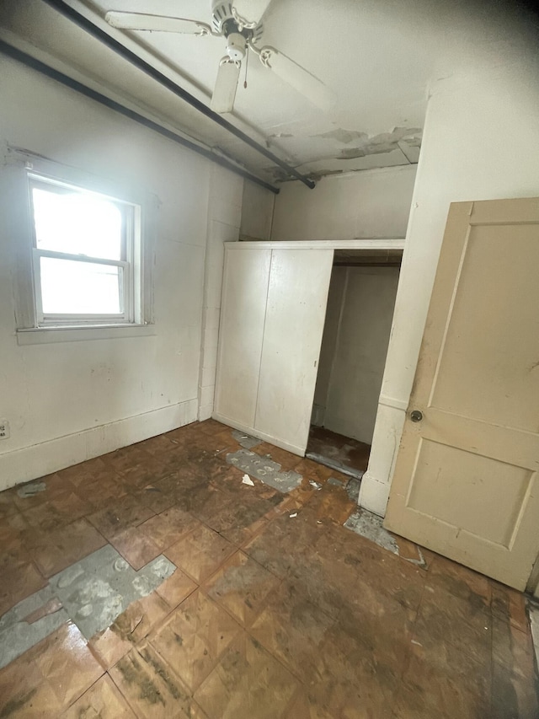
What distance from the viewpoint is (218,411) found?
3.46 m

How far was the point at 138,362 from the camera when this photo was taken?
8.82 ft

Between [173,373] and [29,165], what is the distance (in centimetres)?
189

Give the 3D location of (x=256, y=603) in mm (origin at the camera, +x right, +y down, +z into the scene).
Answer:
(-65, 1210, 1438)

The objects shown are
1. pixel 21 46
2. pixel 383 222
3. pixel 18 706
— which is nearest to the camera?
pixel 18 706

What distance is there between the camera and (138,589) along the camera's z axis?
4.77 feet

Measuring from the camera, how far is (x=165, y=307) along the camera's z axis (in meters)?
2.79

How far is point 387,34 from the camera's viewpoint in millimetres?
1386

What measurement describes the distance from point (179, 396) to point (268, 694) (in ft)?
7.93

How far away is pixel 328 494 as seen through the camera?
233 centimetres

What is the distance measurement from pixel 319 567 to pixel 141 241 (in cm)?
273

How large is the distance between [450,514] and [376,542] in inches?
19.5

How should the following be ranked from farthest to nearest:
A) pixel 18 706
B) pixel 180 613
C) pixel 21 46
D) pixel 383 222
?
pixel 383 222 → pixel 21 46 → pixel 180 613 → pixel 18 706

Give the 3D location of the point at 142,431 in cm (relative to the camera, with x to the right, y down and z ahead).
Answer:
(-124, 71, 283)

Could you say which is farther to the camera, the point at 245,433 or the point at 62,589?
the point at 245,433

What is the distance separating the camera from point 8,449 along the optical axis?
201 cm

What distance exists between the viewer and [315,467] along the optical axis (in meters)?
2.70

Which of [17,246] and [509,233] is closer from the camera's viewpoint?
[509,233]

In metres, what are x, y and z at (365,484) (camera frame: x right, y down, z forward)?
(0.72, 0.94, 2.18)

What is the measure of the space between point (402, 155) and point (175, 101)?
6.21ft

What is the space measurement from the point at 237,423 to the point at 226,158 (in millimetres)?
2740

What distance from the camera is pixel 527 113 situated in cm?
148

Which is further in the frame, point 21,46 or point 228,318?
point 228,318
